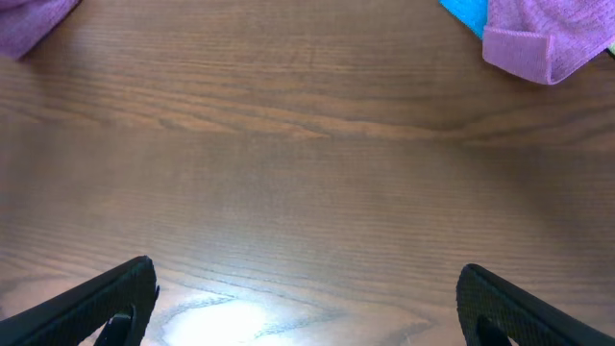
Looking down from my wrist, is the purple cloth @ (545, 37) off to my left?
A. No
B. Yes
A. No
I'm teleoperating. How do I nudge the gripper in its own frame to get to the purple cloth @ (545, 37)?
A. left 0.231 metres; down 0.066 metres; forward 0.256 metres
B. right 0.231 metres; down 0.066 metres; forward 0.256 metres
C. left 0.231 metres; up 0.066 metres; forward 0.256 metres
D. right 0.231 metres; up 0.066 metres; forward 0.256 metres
D. right 0.231 metres; up 0.066 metres; forward 0.256 metres
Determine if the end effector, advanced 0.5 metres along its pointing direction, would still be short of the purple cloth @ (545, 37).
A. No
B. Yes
A. No
